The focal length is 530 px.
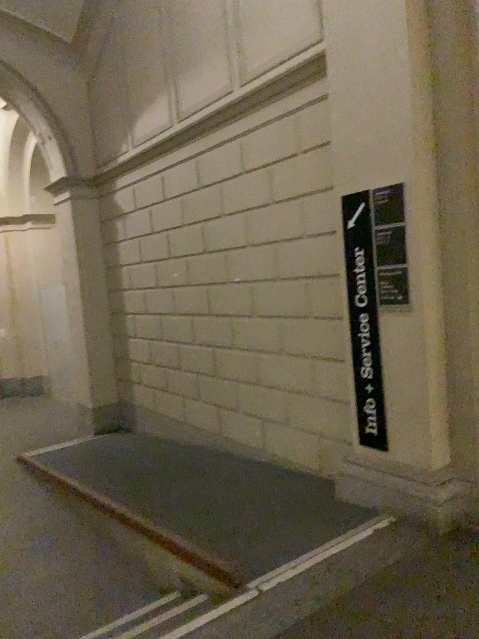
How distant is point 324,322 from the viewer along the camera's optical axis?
141 inches

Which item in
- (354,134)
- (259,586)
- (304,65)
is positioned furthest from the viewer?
(304,65)

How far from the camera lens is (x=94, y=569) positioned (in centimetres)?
339

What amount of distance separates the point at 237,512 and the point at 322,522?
0.58 meters

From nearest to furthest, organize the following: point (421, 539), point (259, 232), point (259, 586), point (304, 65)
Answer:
point (259, 586), point (421, 539), point (304, 65), point (259, 232)

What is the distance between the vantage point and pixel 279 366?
4000mm

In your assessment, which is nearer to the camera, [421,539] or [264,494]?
[421,539]

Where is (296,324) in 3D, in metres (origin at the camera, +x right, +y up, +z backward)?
(0.42, -0.09, -3.80)

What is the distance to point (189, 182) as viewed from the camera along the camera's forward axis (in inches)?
188

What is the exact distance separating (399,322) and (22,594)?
2.76 meters

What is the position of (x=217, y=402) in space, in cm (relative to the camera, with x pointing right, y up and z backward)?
(-19, -81, -478)

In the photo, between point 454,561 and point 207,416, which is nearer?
point 454,561

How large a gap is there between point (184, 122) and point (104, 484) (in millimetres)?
3164

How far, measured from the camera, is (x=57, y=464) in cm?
490

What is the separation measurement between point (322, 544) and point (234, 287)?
7.28 feet

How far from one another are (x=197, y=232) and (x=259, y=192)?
0.95 metres

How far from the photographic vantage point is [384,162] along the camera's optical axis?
2.85 m

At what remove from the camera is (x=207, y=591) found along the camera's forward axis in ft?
8.30

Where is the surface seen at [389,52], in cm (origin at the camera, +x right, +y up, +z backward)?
(79, 135, -276)

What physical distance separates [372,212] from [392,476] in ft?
4.86

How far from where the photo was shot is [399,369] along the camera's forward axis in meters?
2.92

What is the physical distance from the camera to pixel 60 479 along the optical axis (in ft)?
14.6

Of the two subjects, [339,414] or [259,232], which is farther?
[259,232]
